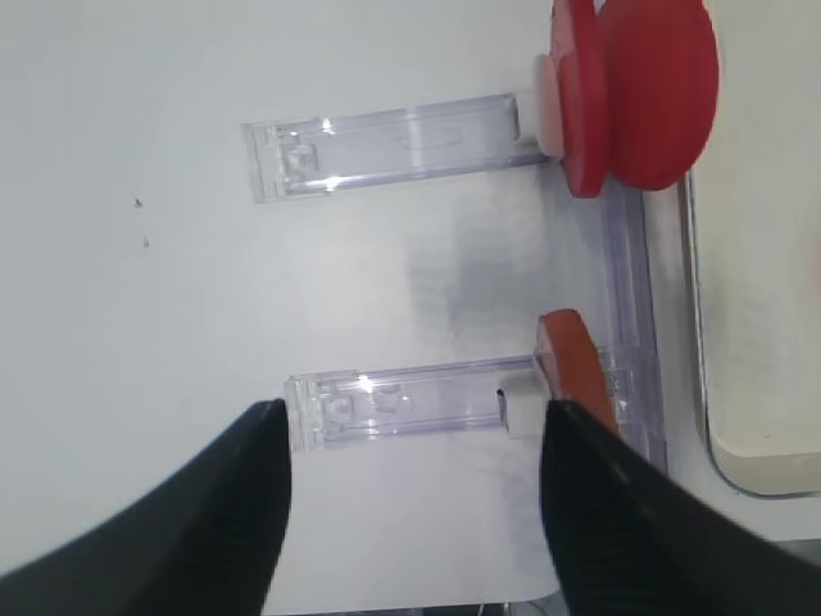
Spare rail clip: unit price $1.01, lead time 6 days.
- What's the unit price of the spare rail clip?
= $1.01
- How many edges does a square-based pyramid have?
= A square-based pyramid has eight edges.
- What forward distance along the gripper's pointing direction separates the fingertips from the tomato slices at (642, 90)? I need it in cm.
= 13.5
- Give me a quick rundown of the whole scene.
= A white surface holds two clear plastic rails, with red disc-like pieces at the end of the upper one and a reddish-brown piece at the end of the lower one. A pale tray with a rounded corner sits along the right side. Two dark, blurry gripper fingers show at the bottom edge.
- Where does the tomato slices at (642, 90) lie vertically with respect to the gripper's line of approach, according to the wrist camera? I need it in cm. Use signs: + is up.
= 5.0
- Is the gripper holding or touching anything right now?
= It doesn't look like it's holding anything, though I can't rule out light contact from this angle.
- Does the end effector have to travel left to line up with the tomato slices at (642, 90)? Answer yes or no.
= No
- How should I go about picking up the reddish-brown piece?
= Grip it gently across its thin sides and ease it away without dragging the clear rail along.
